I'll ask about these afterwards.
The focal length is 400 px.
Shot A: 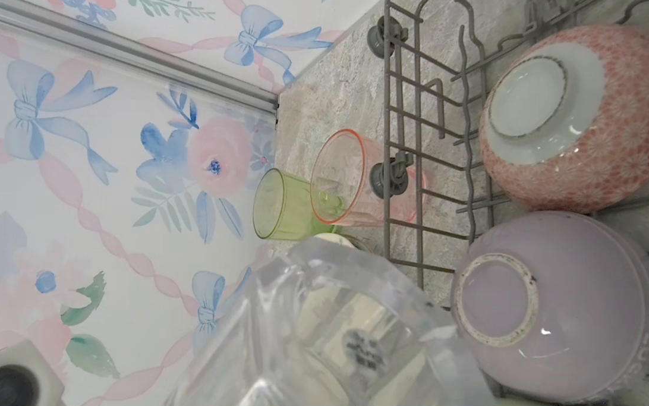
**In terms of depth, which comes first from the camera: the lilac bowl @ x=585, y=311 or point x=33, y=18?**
lilac bowl @ x=585, y=311

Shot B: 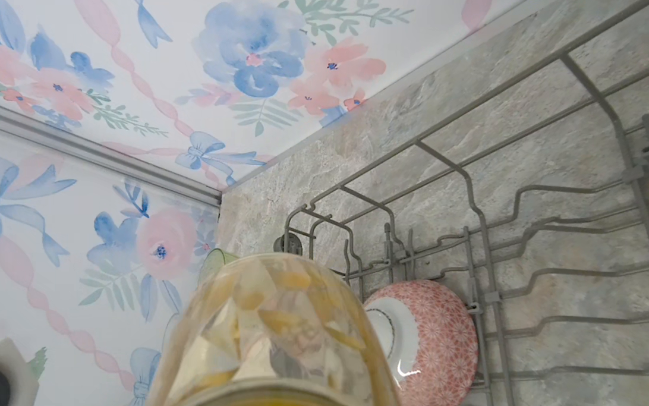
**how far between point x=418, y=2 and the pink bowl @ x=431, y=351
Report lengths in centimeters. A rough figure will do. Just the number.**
32

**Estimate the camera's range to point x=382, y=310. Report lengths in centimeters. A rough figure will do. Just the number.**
34

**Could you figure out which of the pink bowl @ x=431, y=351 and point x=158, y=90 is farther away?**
point x=158, y=90

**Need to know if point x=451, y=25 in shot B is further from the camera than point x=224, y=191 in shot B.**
No.

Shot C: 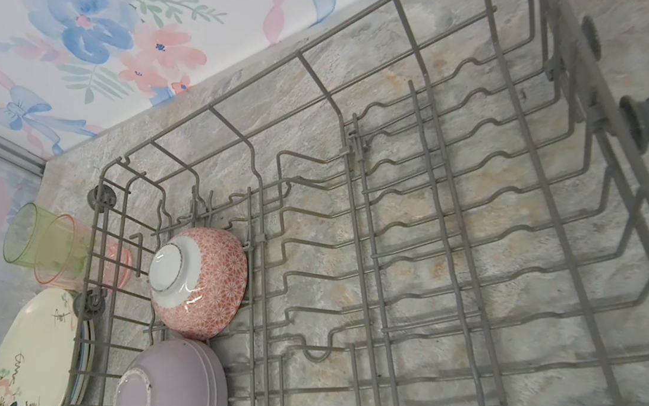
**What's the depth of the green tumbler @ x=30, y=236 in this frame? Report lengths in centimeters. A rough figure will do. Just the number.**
48

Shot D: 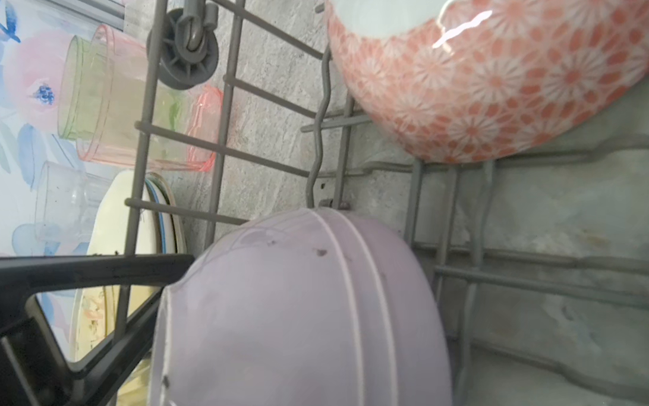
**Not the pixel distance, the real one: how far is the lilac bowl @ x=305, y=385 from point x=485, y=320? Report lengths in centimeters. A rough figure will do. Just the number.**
8

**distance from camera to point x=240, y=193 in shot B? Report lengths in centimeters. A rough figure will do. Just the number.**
75

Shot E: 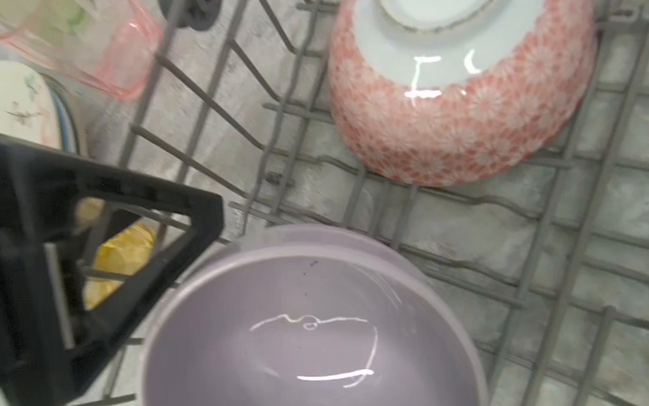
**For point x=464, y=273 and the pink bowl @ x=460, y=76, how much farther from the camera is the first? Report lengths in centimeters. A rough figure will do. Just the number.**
3

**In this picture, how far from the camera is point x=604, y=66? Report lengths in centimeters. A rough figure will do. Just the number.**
20

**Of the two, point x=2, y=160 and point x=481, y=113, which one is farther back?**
point x=481, y=113

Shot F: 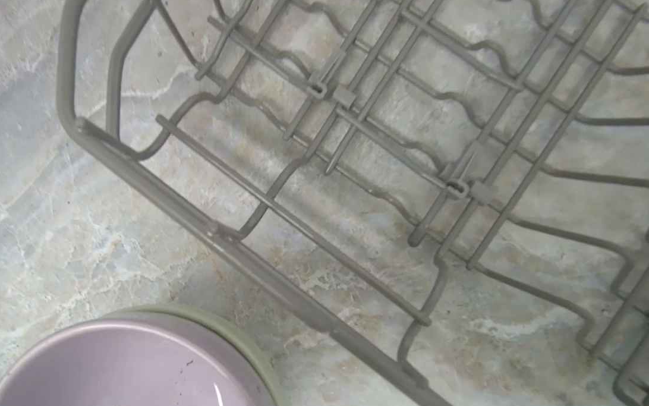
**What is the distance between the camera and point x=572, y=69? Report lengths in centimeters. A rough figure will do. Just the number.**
23

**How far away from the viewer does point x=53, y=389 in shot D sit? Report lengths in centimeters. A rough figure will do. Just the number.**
12

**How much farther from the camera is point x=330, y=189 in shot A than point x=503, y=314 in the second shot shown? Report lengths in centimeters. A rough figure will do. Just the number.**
9

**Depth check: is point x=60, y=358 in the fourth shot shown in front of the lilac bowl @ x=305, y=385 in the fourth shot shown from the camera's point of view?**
No.

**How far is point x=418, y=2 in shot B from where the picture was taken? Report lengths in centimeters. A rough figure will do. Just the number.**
44

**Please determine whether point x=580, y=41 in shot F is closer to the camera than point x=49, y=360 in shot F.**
No.

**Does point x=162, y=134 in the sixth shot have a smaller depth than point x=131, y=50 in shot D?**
Yes.

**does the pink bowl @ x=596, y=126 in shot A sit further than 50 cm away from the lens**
No.

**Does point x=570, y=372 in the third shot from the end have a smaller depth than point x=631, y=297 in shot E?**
Yes.

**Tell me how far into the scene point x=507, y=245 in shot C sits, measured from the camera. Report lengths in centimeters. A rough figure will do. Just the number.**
31

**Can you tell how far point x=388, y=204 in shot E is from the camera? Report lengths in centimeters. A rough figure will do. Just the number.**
21

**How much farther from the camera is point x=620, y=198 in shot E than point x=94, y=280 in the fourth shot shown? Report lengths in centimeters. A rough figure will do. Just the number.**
5

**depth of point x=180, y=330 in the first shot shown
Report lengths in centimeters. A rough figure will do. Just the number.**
63

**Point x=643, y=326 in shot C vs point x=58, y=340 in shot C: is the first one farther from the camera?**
No.

